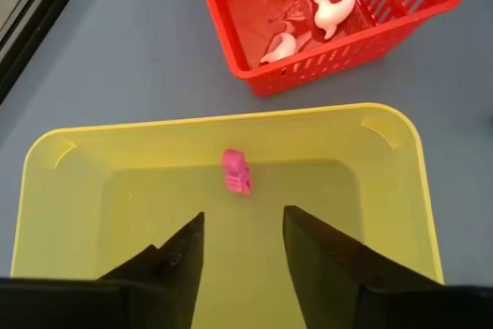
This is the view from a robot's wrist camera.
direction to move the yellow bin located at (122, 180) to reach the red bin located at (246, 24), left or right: right
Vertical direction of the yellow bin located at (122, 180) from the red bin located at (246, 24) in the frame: down
